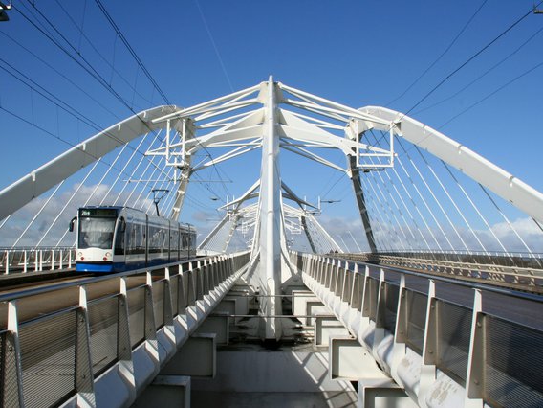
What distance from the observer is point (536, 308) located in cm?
1352

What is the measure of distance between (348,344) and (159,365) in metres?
5.95

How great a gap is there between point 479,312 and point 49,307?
6998 millimetres

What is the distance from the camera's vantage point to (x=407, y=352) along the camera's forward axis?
8.37 m

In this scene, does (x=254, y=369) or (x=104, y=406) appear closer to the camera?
(x=104, y=406)

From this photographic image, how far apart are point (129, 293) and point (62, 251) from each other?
84.5 ft

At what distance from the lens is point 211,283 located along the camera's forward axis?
20175mm

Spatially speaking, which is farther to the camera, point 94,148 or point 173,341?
point 94,148

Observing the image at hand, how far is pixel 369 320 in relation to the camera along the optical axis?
1172 centimetres

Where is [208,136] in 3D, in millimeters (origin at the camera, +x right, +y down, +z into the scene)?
(-3405, -3665, 34102)

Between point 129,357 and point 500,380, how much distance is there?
4.27m

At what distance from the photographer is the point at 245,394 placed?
20995mm

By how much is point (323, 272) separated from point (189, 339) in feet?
33.4

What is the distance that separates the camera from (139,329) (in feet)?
28.6

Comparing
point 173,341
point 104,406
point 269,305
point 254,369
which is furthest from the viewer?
point 269,305

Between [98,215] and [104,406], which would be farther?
[98,215]

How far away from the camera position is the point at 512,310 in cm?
1203

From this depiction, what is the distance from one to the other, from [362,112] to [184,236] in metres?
14.5

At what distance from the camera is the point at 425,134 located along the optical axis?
28.3 m

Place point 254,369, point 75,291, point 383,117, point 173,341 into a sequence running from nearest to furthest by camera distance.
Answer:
point 173,341, point 75,291, point 254,369, point 383,117

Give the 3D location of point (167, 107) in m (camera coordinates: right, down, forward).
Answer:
(-5.81, -5.38, 35.12)

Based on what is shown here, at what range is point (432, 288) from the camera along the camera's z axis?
7330 millimetres

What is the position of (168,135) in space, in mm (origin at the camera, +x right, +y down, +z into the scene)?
(-5106, -3397, 31153)
